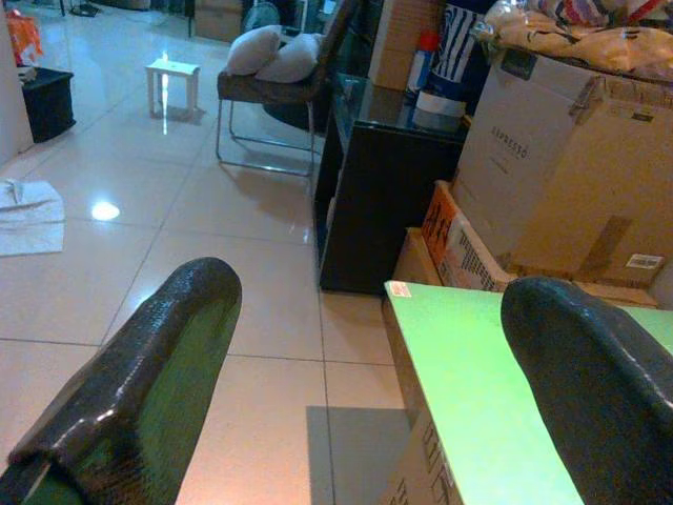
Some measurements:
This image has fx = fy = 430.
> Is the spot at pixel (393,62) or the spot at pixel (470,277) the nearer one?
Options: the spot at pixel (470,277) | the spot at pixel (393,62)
the spot at pixel (470,277)
